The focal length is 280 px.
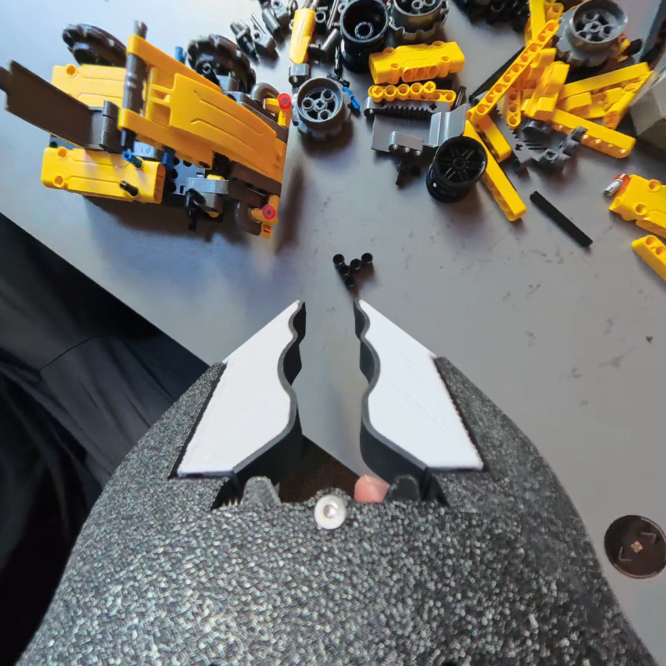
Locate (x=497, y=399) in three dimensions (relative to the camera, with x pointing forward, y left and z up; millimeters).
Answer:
(174, -102, -41)

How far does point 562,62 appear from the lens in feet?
0.573

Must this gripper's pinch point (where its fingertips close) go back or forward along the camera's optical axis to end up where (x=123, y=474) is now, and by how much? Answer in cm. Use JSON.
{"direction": "back", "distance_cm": 9.1}

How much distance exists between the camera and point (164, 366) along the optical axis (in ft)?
1.006

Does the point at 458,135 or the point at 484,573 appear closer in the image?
the point at 484,573

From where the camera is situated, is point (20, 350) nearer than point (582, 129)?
No

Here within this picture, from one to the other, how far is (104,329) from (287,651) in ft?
1.295

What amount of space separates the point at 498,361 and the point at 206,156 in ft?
0.667

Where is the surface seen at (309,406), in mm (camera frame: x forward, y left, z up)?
(181, 15, -48)

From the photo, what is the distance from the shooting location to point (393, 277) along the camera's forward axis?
18.3cm

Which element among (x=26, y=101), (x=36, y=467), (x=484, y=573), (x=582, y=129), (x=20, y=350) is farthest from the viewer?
(x=20, y=350)

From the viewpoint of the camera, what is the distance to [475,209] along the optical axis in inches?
7.15

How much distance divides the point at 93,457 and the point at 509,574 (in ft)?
1.150

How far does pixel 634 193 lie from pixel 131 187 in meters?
0.295

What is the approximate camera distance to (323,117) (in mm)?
183

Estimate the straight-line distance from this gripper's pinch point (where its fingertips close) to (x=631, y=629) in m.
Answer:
0.133

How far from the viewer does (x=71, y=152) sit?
0.549ft

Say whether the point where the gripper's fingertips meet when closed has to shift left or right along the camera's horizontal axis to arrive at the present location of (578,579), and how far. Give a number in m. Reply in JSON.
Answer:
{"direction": "right", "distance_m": 0.042}

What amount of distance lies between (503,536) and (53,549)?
35.2cm

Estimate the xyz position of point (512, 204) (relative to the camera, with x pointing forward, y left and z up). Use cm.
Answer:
(17.2, -11.0, 7.9)

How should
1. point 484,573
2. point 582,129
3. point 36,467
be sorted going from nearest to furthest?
1. point 484,573
2. point 582,129
3. point 36,467

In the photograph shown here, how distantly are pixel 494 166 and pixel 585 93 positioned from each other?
0.070 metres

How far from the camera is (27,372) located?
27.7 centimetres

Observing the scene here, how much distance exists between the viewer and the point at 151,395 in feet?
0.931

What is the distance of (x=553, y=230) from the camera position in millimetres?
177

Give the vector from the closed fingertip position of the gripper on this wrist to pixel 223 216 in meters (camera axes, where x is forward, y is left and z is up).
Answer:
(0.040, 0.075, 0.066)
